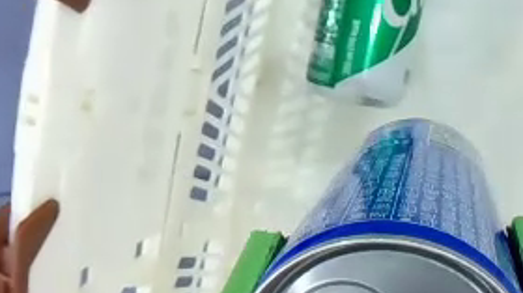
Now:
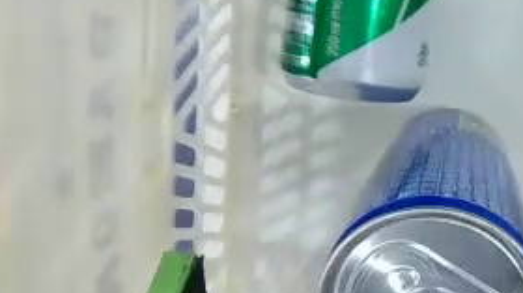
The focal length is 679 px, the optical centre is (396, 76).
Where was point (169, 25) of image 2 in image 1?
[218, 22]
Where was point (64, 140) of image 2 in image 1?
[139, 79]
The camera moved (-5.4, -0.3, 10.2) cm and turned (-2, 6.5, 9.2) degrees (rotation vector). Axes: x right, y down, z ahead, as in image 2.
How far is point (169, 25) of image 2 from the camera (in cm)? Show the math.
Same point in image 1: (218, 22)
Lens distortion: too large to triangulate
Estimated depth: about 19.6 cm
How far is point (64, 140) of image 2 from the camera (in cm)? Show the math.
Same point in image 1: (139, 79)
Lens distortion: too large to triangulate
Estimated depth: about 13.9 cm
